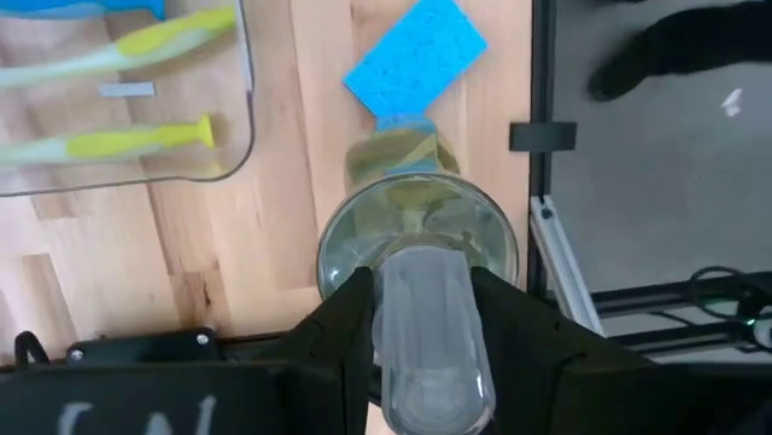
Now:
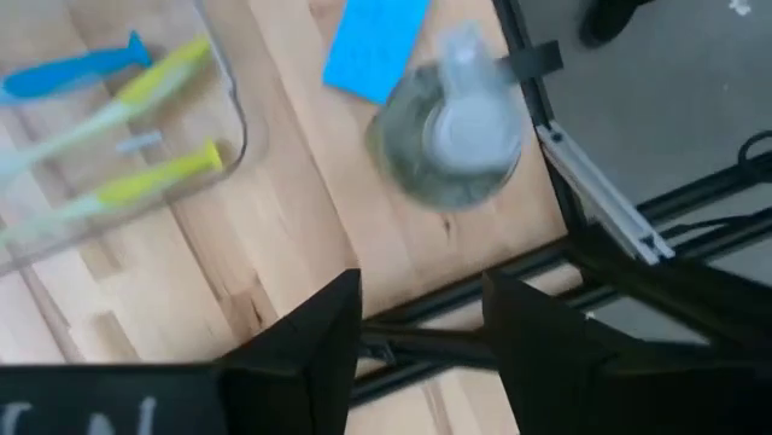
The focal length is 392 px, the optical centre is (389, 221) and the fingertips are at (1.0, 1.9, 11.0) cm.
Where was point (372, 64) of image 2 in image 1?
[396, 92]
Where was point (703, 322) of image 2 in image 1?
out of view
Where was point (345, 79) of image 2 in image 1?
[365, 93]
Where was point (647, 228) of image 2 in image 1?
[593, 317]
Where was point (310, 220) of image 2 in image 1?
[287, 221]
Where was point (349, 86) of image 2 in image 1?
[365, 101]
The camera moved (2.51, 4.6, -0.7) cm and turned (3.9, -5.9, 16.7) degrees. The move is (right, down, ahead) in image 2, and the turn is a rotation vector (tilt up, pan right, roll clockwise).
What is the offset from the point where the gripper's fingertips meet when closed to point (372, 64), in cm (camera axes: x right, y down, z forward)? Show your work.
In image 1: (396, 92)
Lens distortion: small
Without the rotation = (396, 92) rotated by (-3.9, 5.9, -16.7) degrees = (402, 118)
Shift in y = 118 − 64 = 54 px
Pixels from centre = 118 − 221 = -103 px
Depth = (focal length × move down − pixels from centre × move ahead) / shift = (392 × 4.6 − (-103) × (-0.7)) / 54 = (1803.2 − 72.1) / 54 = 1731.1 / 54 = 32.1 cm
Right of the camera = (x − centre x) × depth / focal length = (372 − 389) × 32.1 / 392 = -1.4 cm
Down from the camera = (y − centre y) × depth / focal length = (64 − 221) × 32.1 / 392 = -12.9 cm
Offset = (right, down, depth) − fingertips = (-1.4, -12.9, 32.1) − (1.0, 1.9, 11.0) = (-2.4, -14.8, 21.1) cm
Would the fingertips close on that exact spot? no
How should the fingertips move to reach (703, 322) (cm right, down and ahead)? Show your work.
In image 1: out of view, so can't triangulate
Estimated depth ≈ 21.9 cm
Right of the camera ≈ 17.8 cm
Down from the camera ≈ 5.7 cm
Offset = (right, down, depth) − fingertips = (17.8, 5.7, 21.9) − (1.0, 1.9, 11.0) = (16.8, 3.8, 10.9) cm
Would the fingertips close on that exact spot? no
